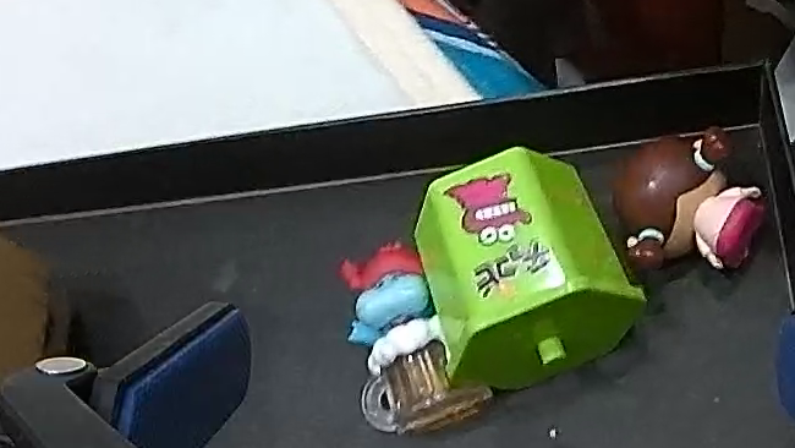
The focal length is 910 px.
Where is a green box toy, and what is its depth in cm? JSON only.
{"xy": [535, 295], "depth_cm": 21.7}
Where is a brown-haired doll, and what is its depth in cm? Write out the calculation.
Pixel: (670, 196)
Edges: (614, 198), (762, 198)
Size in the image = 762 − 614 = 148 px
True size ≈ 4.1 cm
Distance from the camera = focal length × true size / size in the image = 910 × 4.1 / 148 = 25.2 cm
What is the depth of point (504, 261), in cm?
22.4
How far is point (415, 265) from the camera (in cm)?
26.5
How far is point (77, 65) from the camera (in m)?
0.368
